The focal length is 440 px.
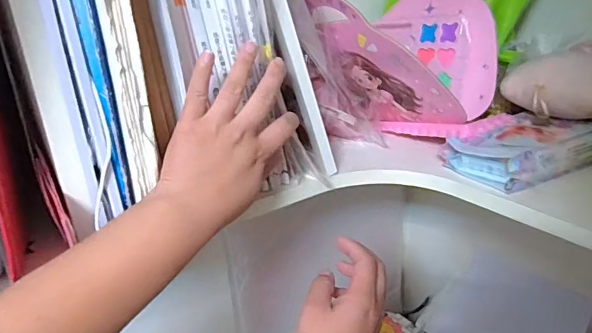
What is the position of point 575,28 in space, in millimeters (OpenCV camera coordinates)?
(372, -183, 581)

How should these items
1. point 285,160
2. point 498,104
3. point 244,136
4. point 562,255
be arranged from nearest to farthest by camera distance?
point 244,136, point 285,160, point 498,104, point 562,255

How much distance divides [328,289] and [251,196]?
10.8 centimetres

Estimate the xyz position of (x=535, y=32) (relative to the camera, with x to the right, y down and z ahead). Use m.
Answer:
(0.337, -0.187, 0.614)

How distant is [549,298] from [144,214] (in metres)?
0.689

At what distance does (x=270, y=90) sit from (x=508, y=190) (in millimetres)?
249

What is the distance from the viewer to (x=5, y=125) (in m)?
0.310

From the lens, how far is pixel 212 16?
1.221 ft

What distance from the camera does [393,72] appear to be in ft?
1.637

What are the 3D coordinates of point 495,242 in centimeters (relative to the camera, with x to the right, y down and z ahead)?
(36.8, 14.0, 79.7)

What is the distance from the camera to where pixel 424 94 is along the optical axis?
1.644 ft

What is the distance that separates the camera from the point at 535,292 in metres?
0.732

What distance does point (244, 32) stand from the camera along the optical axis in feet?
1.264

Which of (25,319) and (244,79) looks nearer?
(25,319)

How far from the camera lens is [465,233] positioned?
838 mm

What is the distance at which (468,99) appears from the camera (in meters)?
0.538

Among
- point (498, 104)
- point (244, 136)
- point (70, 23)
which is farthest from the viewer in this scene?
point (498, 104)

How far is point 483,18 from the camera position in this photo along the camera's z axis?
0.532 meters

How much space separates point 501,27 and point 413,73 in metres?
0.172

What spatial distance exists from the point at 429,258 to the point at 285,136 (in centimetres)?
61.3

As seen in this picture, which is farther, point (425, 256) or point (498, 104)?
point (425, 256)
